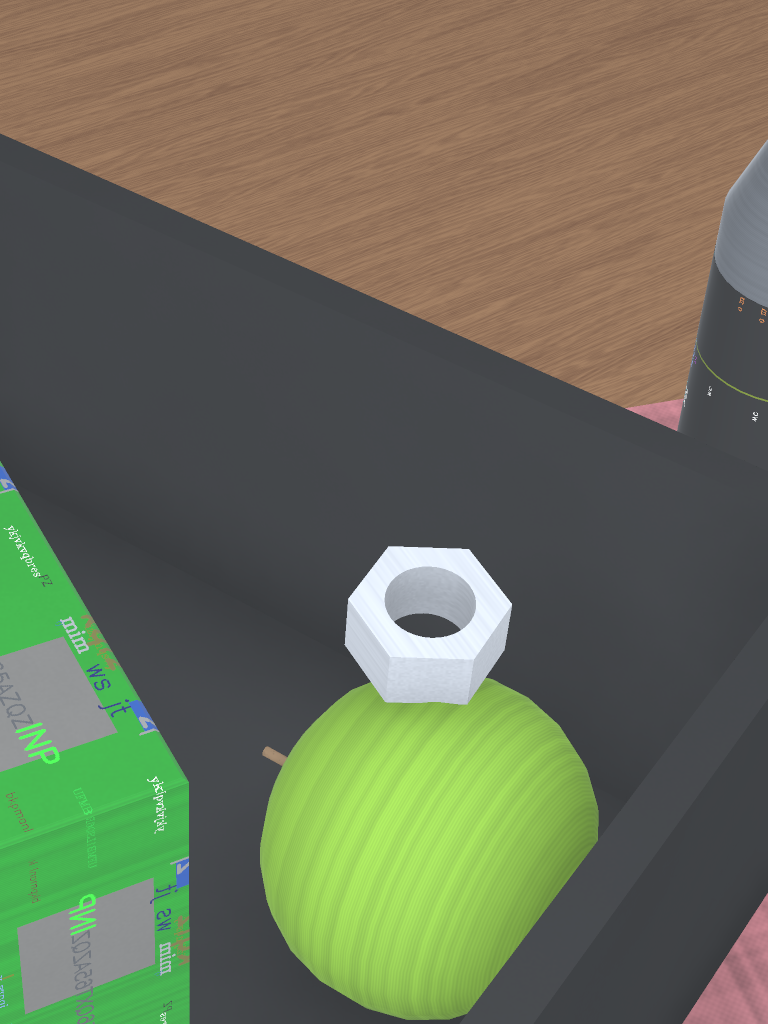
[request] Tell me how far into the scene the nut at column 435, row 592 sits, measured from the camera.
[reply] 0.472 m.
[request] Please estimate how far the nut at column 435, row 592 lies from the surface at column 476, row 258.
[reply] 1.479 m
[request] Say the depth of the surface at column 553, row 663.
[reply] The camera is 0.533 m from the surface at column 553, row 663.
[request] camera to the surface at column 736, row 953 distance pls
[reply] About 0.516 m.
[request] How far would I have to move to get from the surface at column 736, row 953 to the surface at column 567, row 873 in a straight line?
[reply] I'd say 0.083 m.
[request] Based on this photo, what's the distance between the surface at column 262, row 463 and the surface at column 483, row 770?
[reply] The distance is about 0.139 m.
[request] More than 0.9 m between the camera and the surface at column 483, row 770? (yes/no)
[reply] no
